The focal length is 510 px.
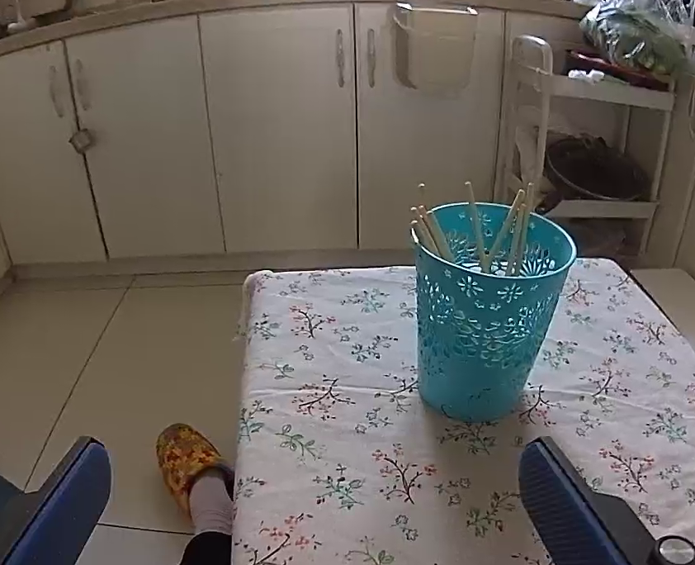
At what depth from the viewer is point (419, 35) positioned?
1.00m

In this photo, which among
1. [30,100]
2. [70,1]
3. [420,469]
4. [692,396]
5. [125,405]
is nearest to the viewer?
[420,469]

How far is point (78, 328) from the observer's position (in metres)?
1.24

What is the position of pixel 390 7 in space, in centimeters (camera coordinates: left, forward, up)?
(-10.9, 107.2, 64.8)

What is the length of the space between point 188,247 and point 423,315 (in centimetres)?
111.4

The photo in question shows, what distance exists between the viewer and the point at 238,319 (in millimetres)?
1278

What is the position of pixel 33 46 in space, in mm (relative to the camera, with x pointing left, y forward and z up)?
(809, 1043, 631)

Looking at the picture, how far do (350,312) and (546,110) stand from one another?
0.70 m

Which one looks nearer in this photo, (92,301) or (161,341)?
(161,341)

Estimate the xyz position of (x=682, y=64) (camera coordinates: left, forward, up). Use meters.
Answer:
(-0.737, 0.857, 0.475)

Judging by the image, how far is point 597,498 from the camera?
8.4 centimetres

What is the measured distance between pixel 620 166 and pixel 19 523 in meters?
1.35

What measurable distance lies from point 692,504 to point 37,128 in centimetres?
154.2

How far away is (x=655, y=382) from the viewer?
0.46 metres

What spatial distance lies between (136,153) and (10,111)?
1.344 ft

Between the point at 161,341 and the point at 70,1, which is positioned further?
the point at 70,1

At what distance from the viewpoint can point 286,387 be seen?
469 mm

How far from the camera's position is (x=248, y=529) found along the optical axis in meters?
0.34

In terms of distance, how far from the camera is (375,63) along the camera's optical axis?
114.9cm

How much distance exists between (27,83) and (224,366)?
0.93 m

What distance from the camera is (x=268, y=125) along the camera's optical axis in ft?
4.01

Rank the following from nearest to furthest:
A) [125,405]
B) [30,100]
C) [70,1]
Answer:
[125,405] → [30,100] → [70,1]
